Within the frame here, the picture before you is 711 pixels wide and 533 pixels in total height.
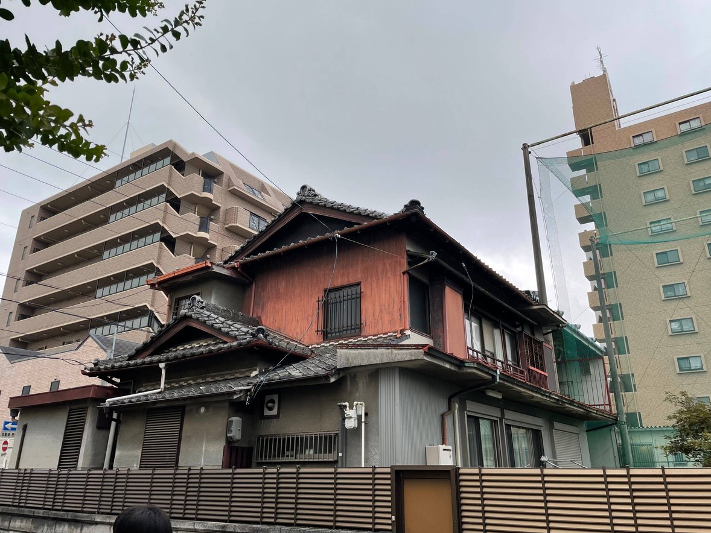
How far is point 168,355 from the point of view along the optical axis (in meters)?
13.6

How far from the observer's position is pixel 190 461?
1209 cm

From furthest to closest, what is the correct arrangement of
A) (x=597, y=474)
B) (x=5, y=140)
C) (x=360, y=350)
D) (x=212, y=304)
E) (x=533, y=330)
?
(x=533, y=330) → (x=212, y=304) → (x=360, y=350) → (x=597, y=474) → (x=5, y=140)

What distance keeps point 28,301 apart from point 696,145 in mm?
58550

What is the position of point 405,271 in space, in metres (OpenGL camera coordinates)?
(1.23, -0.11, -12.65)

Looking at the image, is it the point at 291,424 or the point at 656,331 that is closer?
the point at 291,424

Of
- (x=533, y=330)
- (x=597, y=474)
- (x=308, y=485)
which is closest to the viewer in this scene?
(x=597, y=474)

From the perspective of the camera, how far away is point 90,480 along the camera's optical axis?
11.6m

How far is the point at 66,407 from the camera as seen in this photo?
15.6 meters

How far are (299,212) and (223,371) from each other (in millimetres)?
5480

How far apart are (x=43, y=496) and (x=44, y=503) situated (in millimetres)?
174

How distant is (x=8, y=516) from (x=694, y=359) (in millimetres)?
19963

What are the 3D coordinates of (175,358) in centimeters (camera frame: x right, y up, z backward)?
(-462, -236, -1317)

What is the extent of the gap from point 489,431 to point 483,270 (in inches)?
180

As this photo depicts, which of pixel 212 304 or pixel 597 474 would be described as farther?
pixel 212 304

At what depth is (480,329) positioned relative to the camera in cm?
1568

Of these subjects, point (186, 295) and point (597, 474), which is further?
point (186, 295)

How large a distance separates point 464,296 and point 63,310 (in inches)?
1870

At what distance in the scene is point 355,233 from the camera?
13662mm

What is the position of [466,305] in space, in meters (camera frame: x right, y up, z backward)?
(3.25, -1.14, -15.00)

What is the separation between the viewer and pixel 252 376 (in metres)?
12.0

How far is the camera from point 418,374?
36.1 feet

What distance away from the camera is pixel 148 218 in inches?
1838
